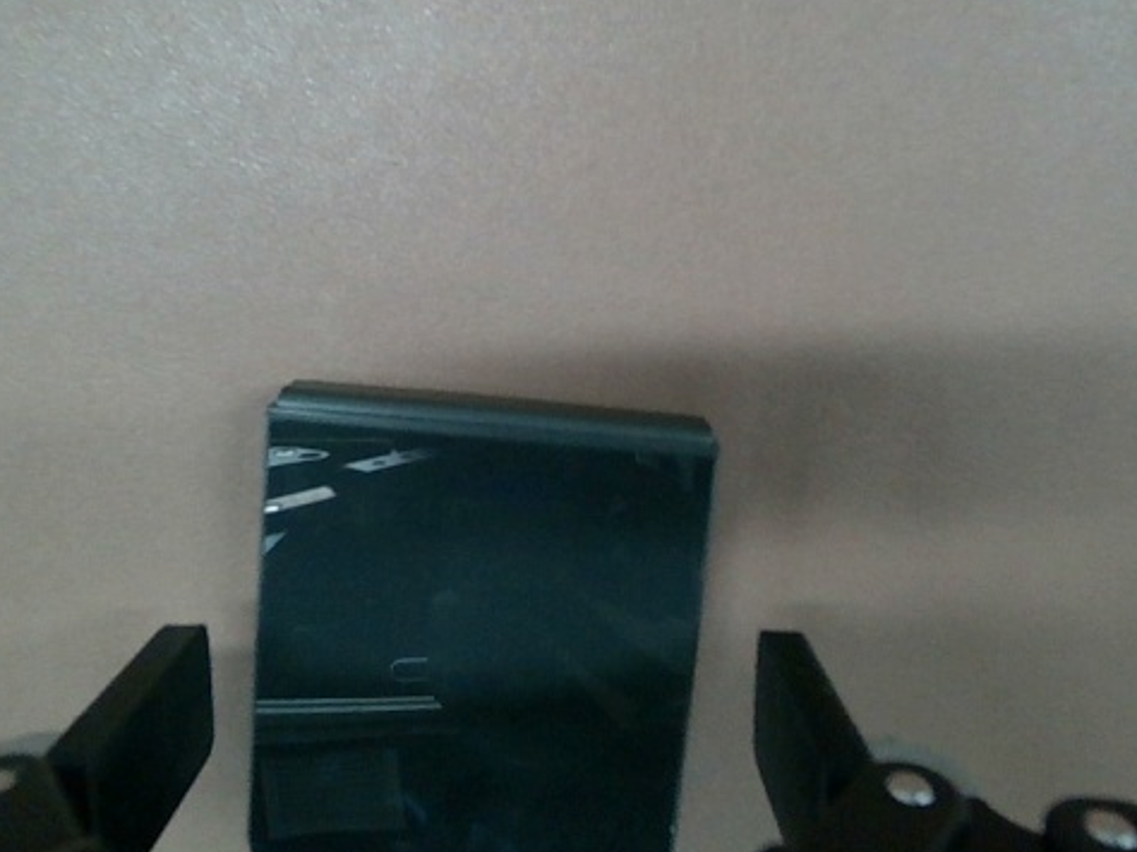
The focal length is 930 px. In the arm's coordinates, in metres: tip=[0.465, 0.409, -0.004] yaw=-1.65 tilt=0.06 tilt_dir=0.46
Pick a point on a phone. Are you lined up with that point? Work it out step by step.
Phone: at (480, 637)
Spot straight below the gripper: (491, 653)
Error right in the picture ≈ -0.001 m
Error up in the picture ≈ 0.007 m
Picture right, in the arm's axes = (cos(yaw), sin(yaw)) = (cos(-1.65), sin(-1.65)) = (-0.079, -0.997)
Picture up, in the arm's axes = (-sin(yaw), cos(yaw)) = (0.997, -0.079)
Move = error right · picture right + error up · picture up = -0.001 · (-0.079, -0.997) + 0.007 · (0.997, -0.079) = (0.007, 0.000) m
Target = tip + move = (0.465, 0.409) + (0.007, 0.000) = (0.472, 0.409) m
Length of the move = √(0.007² + 0.000²) = 0.007 m
Lined up (within 0.02 m)? 0.007 < 0.02, so yes
